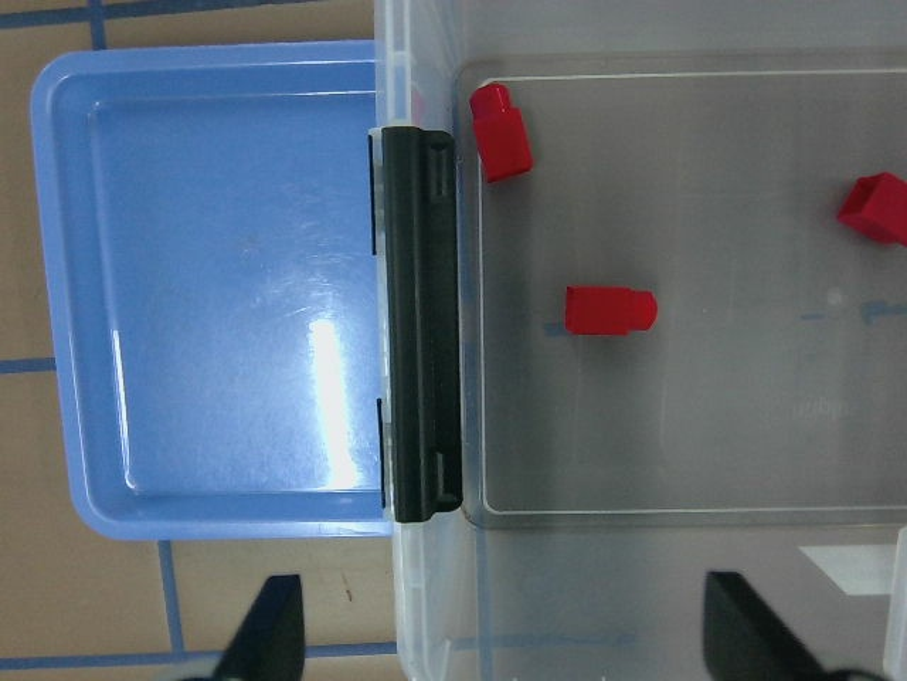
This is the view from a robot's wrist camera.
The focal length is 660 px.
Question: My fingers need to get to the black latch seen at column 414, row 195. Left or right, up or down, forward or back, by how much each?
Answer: 3.1 cm left, then 10.9 cm up, then 14.2 cm forward

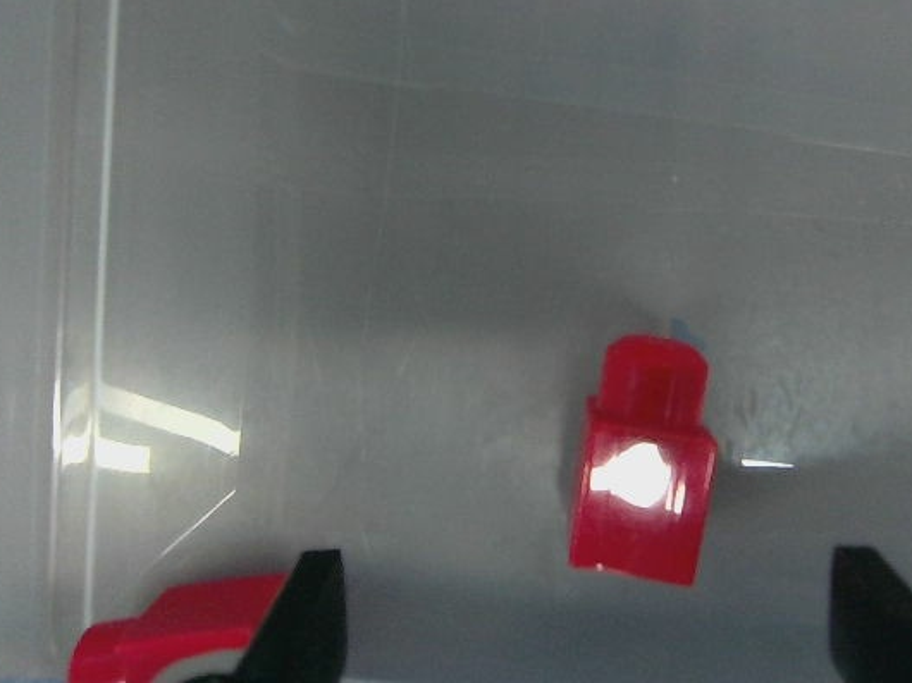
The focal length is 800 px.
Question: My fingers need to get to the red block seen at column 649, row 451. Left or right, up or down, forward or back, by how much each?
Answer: 1.7 cm right, then 1.1 cm up, then 3.5 cm forward

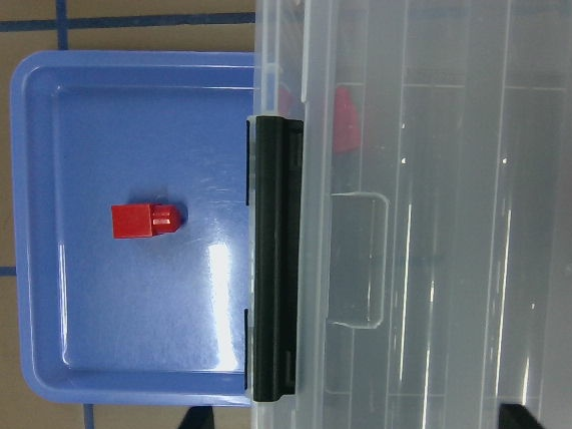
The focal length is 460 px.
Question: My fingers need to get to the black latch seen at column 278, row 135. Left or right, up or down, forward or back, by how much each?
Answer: 3.9 cm left, then 10.9 cm up, then 13.3 cm forward

